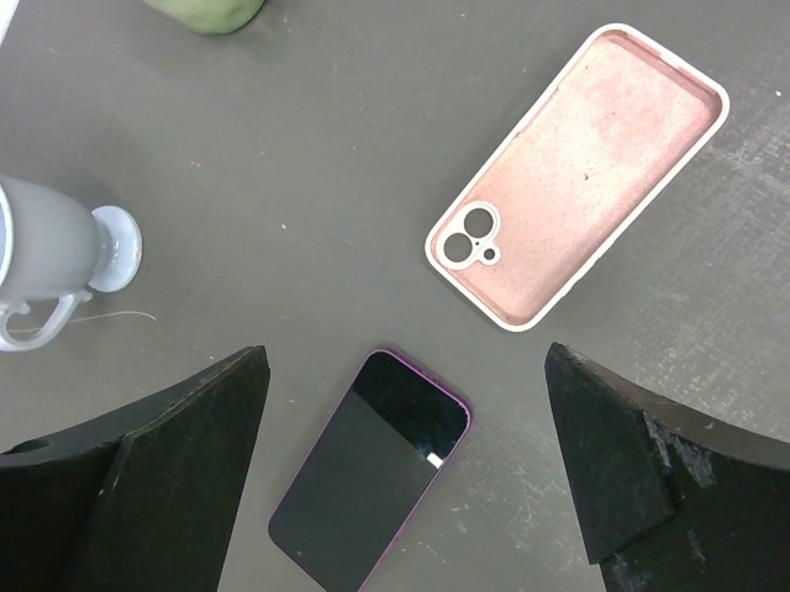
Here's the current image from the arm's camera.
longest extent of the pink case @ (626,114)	0.151 meters
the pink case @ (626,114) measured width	0.076 meters
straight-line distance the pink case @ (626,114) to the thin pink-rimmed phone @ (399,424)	0.203 meters
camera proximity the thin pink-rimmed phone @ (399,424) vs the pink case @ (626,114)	The pink case
